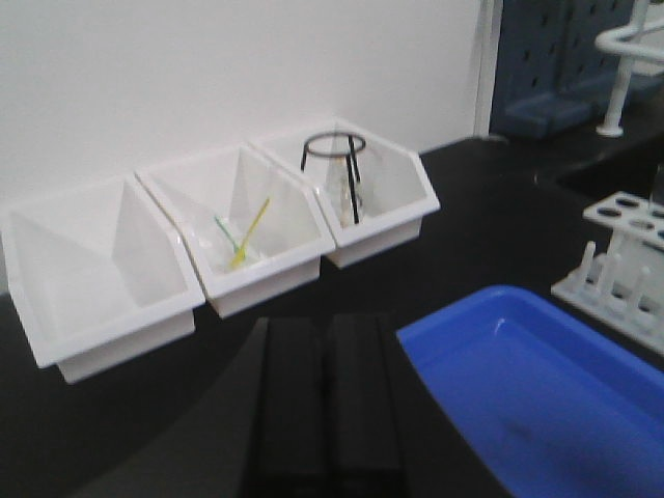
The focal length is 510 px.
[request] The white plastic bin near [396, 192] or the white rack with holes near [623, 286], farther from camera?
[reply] Looks like the white plastic bin.
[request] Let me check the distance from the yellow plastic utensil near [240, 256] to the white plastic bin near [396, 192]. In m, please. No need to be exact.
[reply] ~0.23m
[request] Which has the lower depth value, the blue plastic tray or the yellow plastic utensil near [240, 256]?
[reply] The blue plastic tray, by the look of it.
